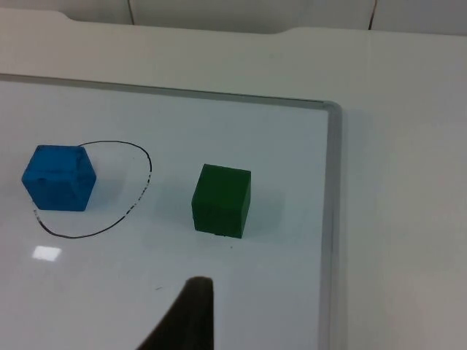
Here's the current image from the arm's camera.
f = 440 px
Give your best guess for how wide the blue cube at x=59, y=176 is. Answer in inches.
about 2.9 in
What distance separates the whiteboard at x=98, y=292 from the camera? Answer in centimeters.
about 40.4 cm
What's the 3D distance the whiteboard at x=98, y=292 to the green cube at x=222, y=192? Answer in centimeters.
about 14.4 cm
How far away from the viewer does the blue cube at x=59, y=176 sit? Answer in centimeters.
about 43.0 cm
